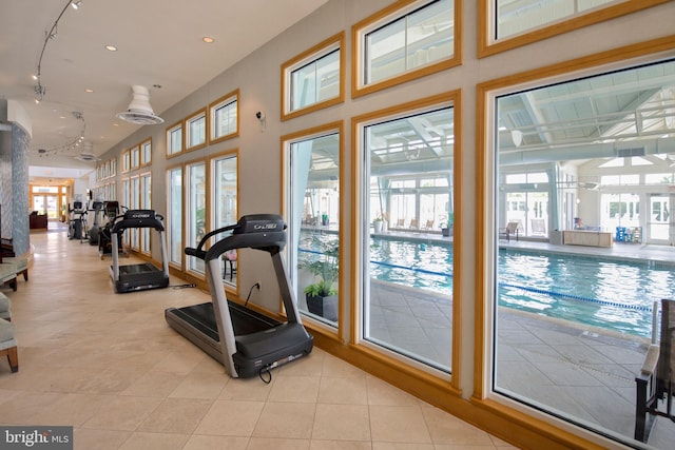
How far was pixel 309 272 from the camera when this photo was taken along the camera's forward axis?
4656 millimetres

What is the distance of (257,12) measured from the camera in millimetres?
3934

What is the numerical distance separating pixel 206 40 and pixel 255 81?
774 mm

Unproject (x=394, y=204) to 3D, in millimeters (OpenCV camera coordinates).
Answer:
(900, -314, 5516)

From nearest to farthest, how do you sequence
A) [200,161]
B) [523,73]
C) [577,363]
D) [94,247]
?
[523,73], [577,363], [200,161], [94,247]

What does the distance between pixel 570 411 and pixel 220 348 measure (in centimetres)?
291

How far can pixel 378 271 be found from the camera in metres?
7.00

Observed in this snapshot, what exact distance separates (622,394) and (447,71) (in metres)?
2.86

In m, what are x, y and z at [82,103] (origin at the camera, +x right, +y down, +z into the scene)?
(-5.51, -2.62, 7.62)

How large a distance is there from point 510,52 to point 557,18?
11.7 inches

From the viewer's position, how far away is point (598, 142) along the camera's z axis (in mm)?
4641

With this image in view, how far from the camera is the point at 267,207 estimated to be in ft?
15.5

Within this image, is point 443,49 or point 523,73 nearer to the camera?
point 523,73

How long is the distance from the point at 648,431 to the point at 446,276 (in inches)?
210

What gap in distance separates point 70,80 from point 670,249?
8.51m

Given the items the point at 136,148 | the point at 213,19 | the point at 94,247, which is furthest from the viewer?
the point at 94,247

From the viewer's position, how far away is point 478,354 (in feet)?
8.19

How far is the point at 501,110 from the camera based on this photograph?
2561 mm

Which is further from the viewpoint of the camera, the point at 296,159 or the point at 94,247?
the point at 94,247

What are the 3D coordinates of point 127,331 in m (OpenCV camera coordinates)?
(-2.54, 1.28, 4.25)

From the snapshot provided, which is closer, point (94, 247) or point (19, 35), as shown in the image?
point (19, 35)

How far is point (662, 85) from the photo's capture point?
237 cm

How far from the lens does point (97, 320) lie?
4.59 m
